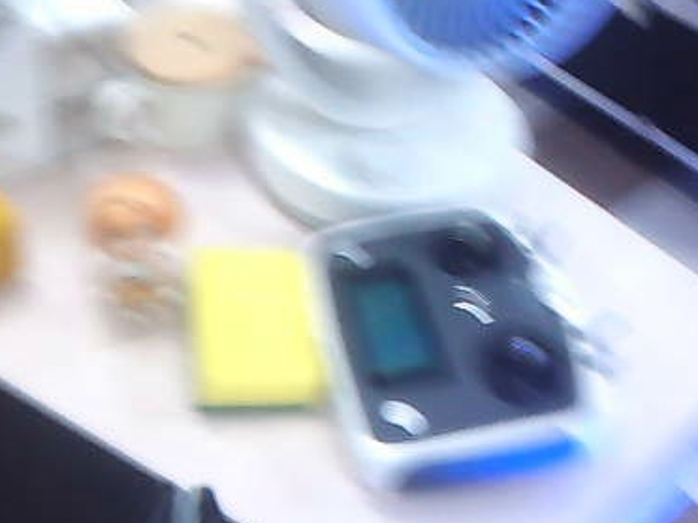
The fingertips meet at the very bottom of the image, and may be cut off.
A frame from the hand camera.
Forward distance along the gripper's axis, fingertips to the sponge at 254,328?
[a] 0.322 m [b] 0.468 m
=> [a]
